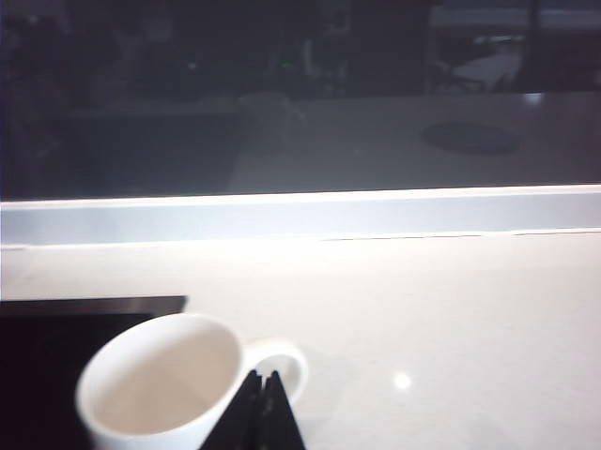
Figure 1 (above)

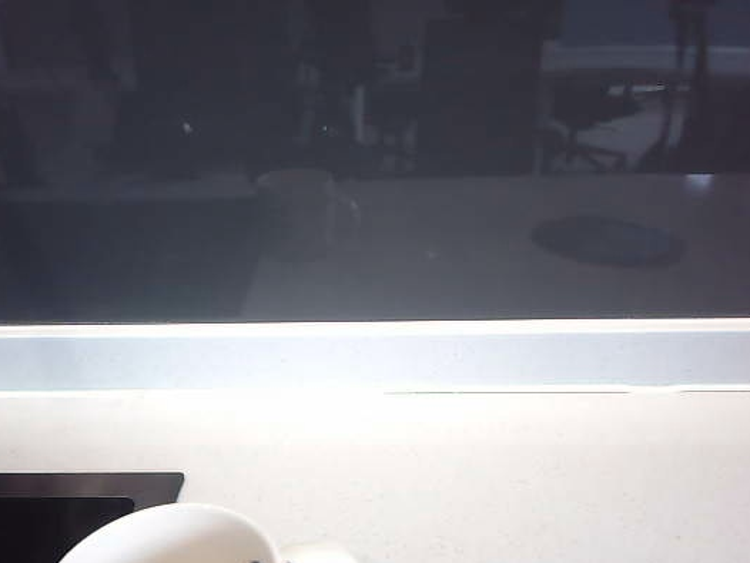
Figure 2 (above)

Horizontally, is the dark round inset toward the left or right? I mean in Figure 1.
right
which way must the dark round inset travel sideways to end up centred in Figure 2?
left
